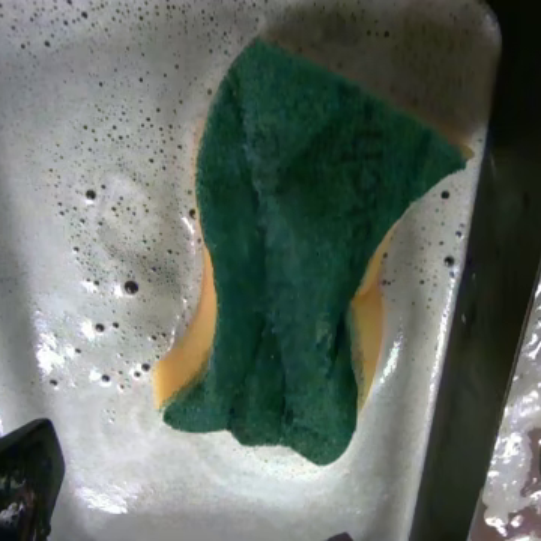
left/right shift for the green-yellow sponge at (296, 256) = 0.2 cm to the left.
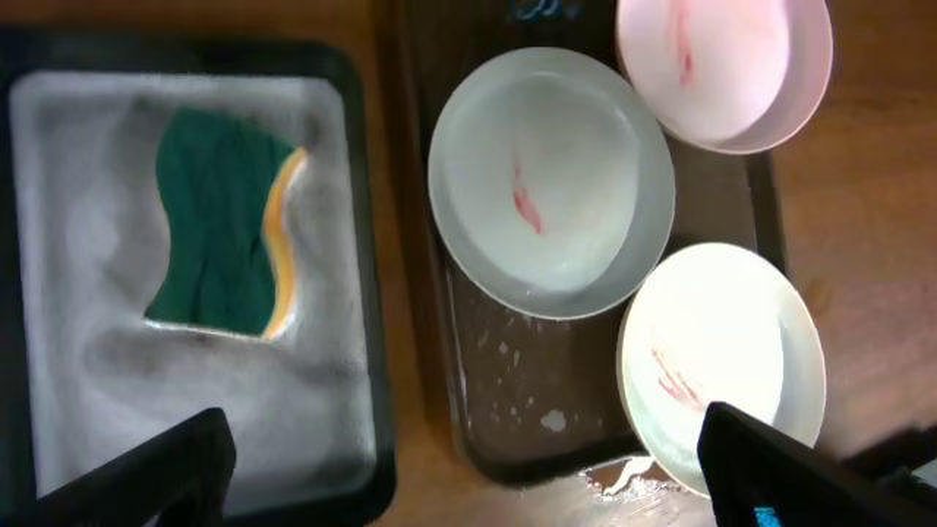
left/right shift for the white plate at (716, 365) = 19.5 cm to the right.
